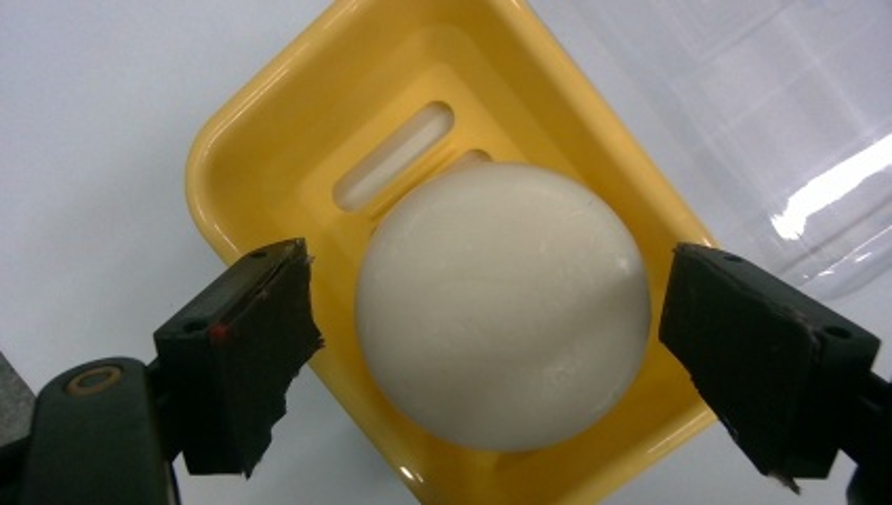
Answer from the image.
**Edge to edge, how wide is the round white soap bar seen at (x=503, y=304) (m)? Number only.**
0.061

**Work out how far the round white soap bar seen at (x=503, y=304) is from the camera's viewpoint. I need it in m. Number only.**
0.096

